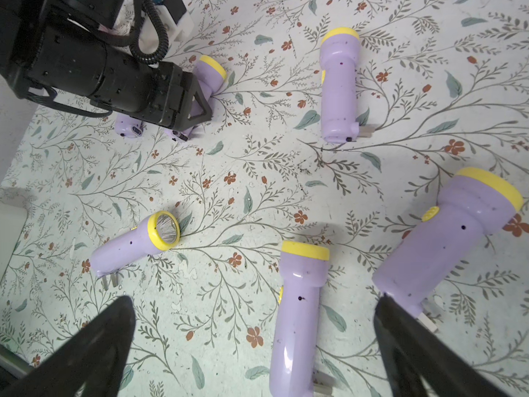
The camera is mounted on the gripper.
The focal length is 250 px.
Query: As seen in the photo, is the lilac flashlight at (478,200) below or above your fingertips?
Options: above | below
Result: above
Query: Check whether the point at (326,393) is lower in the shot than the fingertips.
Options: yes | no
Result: yes
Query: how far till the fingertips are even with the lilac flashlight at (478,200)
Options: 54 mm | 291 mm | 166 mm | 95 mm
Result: 95 mm
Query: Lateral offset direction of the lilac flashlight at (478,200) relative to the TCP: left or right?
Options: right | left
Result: right
